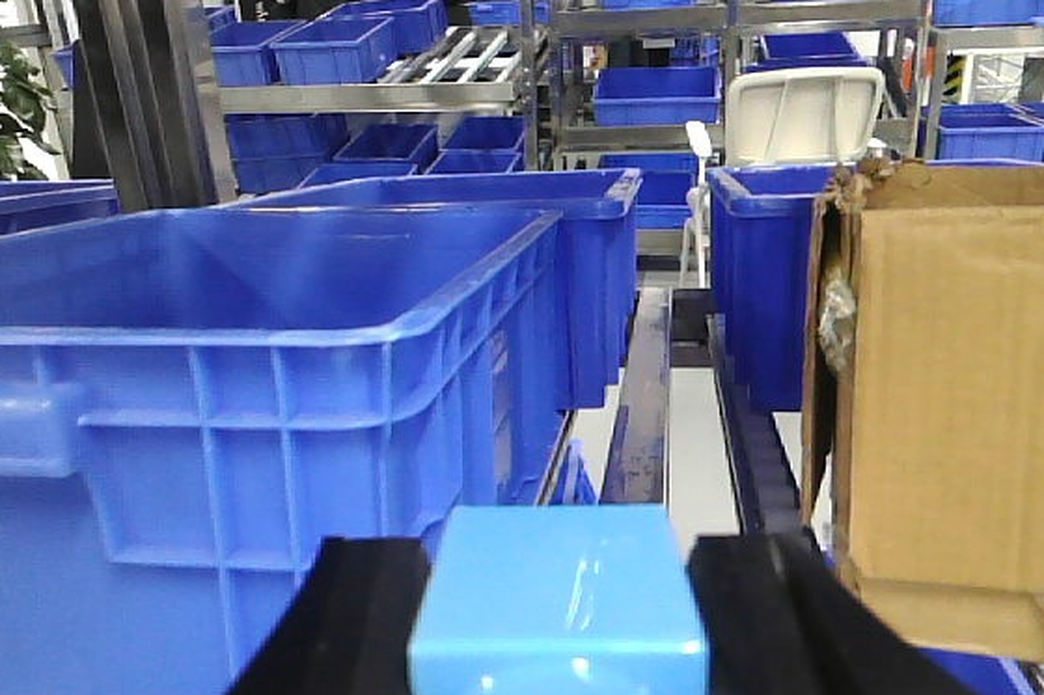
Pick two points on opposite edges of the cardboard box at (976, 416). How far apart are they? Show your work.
True span ≈ 23.0 cm
Endpoints: (976, 168), (976, 651)
Span in the image = 651 - 168 = 483 px
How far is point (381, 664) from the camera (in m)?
0.09
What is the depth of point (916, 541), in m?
0.39
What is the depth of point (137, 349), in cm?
29.6
